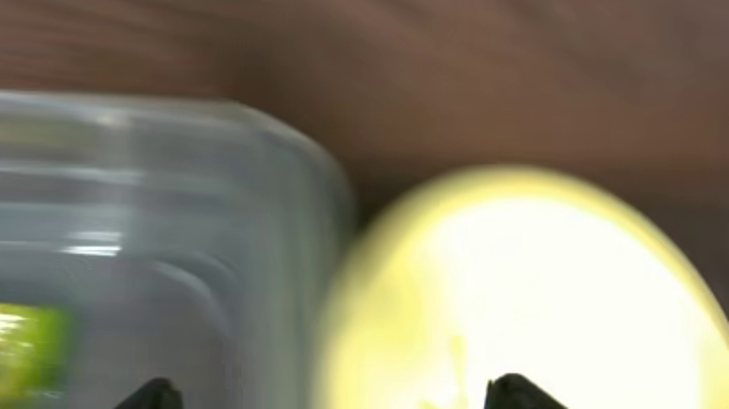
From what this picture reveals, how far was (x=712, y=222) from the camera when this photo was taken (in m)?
0.292

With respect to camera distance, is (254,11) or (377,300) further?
(254,11)

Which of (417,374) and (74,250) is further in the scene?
(417,374)

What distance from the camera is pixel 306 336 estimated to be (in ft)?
0.704

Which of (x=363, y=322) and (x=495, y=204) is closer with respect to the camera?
(x=363, y=322)

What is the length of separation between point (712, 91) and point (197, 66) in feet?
0.884

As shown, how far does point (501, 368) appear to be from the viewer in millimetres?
236

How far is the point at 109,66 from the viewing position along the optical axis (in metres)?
0.229

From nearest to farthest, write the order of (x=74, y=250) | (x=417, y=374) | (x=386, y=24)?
(x=74, y=250), (x=417, y=374), (x=386, y=24)

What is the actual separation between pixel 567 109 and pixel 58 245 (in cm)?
23.4

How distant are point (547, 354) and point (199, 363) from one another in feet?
0.459

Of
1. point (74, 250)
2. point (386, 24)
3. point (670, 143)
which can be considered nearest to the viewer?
point (74, 250)

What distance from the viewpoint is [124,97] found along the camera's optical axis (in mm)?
226

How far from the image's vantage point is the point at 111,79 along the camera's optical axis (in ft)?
0.746

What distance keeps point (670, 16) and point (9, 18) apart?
13.09 inches

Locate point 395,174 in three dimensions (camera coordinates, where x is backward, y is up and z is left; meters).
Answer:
(-0.250, 0.013, -0.013)

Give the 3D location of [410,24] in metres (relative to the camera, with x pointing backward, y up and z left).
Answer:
(-0.279, 0.086, -0.021)

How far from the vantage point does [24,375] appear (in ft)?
0.601

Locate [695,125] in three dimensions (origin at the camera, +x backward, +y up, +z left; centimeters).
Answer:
(-30.9, 4.1, -17.1)

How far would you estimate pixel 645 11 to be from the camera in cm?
32.7

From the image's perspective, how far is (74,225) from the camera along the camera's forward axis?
20.1cm

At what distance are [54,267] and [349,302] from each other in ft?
0.343

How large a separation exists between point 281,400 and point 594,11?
0.256m
